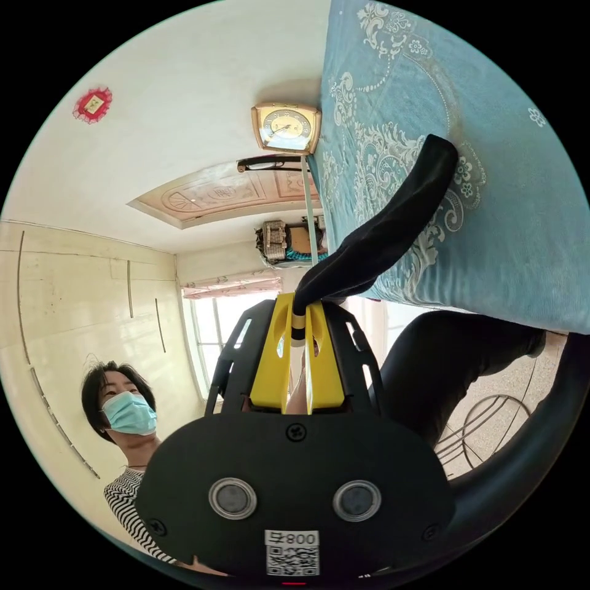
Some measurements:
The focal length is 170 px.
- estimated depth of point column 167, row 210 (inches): 64
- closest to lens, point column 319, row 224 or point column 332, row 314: point column 332, row 314
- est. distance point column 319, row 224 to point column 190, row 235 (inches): 81
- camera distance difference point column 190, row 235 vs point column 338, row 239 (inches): 64
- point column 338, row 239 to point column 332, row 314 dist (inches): 29
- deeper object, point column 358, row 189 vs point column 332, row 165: point column 332, row 165
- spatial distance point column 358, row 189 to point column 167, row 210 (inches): 89
